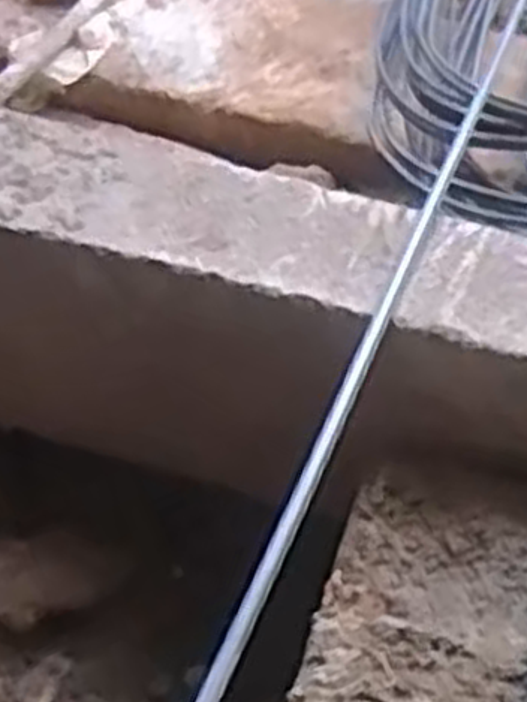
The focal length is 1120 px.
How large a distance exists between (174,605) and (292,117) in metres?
0.475

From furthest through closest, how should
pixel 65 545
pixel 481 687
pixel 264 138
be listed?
pixel 264 138 → pixel 65 545 → pixel 481 687

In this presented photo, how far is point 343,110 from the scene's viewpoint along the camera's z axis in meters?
1.030

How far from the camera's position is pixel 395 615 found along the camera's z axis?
59.5 cm

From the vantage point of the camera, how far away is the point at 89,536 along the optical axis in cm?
74.7

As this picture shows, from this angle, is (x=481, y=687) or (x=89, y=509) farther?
(x=89, y=509)

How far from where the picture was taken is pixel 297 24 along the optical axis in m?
1.126

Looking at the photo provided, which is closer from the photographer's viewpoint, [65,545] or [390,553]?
[390,553]

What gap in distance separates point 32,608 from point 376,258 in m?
0.296

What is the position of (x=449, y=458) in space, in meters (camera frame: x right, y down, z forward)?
(0.106, 0.061, 0.630)

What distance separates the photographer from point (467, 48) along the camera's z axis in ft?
3.626

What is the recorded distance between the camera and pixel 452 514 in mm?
633

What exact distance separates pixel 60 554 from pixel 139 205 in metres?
0.226

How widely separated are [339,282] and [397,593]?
0.174m

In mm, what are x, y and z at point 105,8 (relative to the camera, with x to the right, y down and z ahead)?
(-156, -341, 1110)

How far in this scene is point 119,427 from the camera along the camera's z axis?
2.541 ft

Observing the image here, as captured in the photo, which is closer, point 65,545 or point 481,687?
point 481,687

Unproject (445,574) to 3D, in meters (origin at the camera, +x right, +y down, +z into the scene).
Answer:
(0.100, 0.121, 0.611)

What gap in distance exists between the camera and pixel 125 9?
1123 mm

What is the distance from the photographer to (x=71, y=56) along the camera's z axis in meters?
1.056

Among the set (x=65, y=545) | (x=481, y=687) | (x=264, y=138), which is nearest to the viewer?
(x=481, y=687)

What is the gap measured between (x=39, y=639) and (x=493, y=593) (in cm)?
28.0

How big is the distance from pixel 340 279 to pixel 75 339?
18.7 cm
